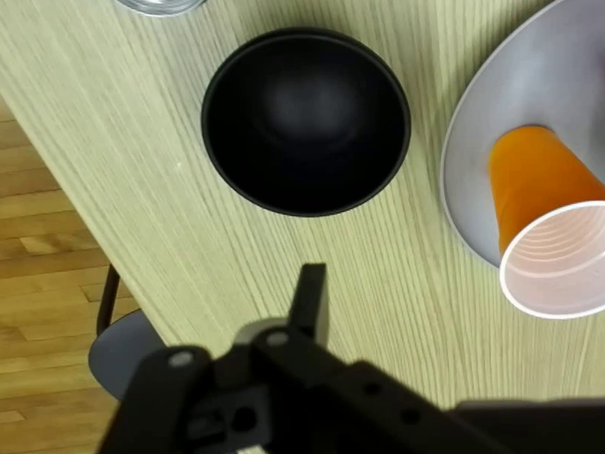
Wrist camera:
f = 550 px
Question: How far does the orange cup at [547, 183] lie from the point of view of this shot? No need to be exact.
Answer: The range from the camera to the orange cup at [547, 183] is 31 centimetres.

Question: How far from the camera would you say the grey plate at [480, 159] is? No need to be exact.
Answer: As far as I can tell, the grey plate at [480, 159] is 40 centimetres from the camera.

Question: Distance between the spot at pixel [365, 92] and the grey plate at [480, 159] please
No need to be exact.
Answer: A string stretched from the spot at pixel [365, 92] to the grey plate at [480, 159] would measure 11 centimetres.

